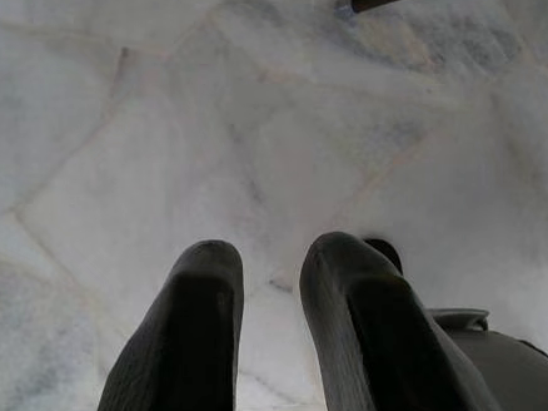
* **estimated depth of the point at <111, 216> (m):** 0.69
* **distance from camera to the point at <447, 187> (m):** 0.67
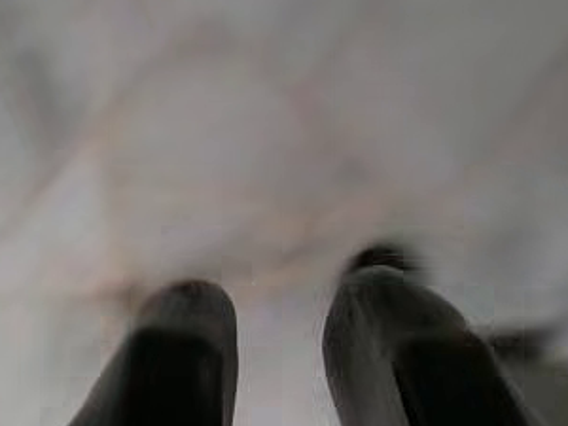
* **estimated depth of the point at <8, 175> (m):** 0.66
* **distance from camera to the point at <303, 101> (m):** 0.63
